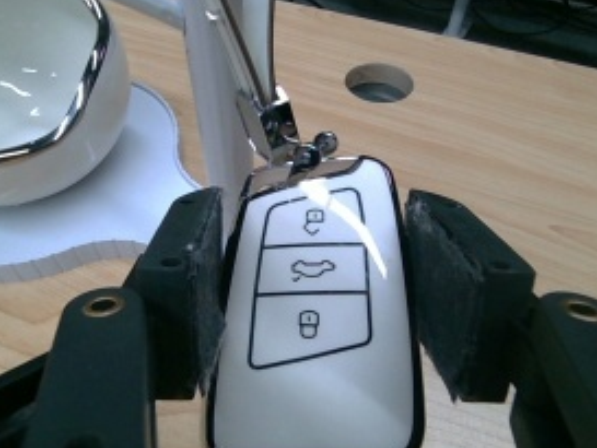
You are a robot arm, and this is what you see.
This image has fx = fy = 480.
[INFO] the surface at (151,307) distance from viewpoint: 7.3cm
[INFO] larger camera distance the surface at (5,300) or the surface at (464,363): the surface at (5,300)
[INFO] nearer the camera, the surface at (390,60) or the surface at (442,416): the surface at (442,416)
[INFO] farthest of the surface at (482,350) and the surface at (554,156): the surface at (554,156)
